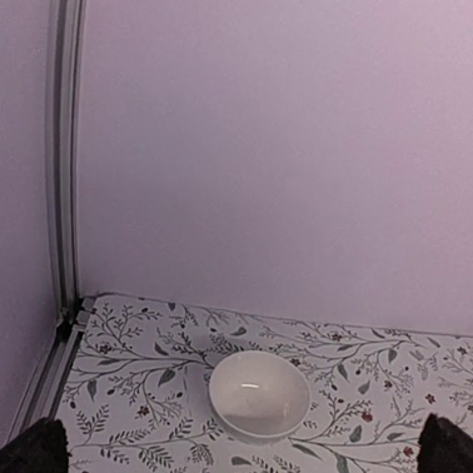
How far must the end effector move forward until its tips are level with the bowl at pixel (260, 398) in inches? 11.4 in
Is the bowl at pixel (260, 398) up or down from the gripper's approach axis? down
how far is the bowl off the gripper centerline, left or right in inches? right by 0.9 in
